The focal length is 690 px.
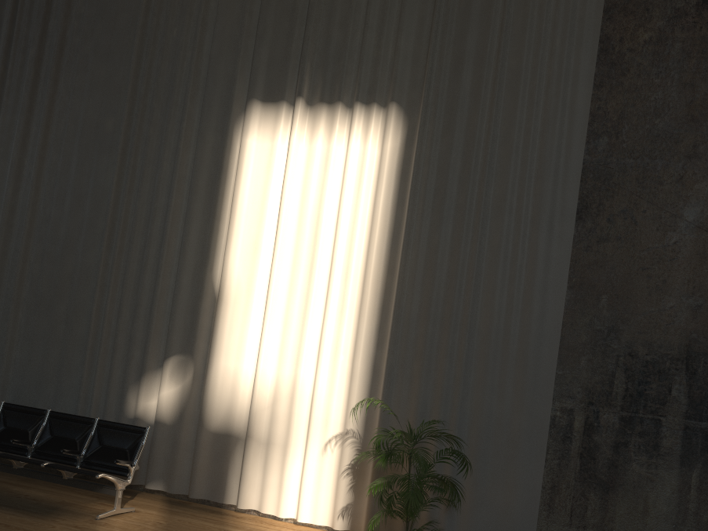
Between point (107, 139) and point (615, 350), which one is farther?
point (107, 139)

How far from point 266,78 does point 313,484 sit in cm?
440

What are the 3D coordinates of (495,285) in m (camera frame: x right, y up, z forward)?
(1.36, -0.20, 6.65)

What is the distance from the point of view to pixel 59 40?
8778mm

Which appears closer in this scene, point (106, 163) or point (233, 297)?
point (233, 297)

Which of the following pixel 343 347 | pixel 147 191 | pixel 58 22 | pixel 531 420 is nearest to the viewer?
pixel 531 420

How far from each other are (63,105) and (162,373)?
3562mm

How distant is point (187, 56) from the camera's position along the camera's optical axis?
8.26 metres

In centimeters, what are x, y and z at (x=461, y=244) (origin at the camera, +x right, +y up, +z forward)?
(105, 20, 682)

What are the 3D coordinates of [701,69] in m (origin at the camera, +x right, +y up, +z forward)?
(3.23, 1.80, 6.72)

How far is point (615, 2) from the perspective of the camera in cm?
709

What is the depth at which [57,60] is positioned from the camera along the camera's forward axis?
8739 millimetres

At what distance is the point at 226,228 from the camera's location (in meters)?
7.73

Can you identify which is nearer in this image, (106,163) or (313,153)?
(313,153)

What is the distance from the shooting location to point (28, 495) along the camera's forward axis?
655cm

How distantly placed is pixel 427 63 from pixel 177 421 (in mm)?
4551

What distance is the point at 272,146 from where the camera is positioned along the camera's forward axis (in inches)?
303

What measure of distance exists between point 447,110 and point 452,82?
29cm

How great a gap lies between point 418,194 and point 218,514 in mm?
3877

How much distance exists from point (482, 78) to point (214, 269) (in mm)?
3403

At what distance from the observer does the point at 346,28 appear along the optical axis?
7.68 metres

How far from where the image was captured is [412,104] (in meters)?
7.34

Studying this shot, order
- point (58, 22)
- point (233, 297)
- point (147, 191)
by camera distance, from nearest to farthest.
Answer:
point (233, 297) → point (147, 191) → point (58, 22)
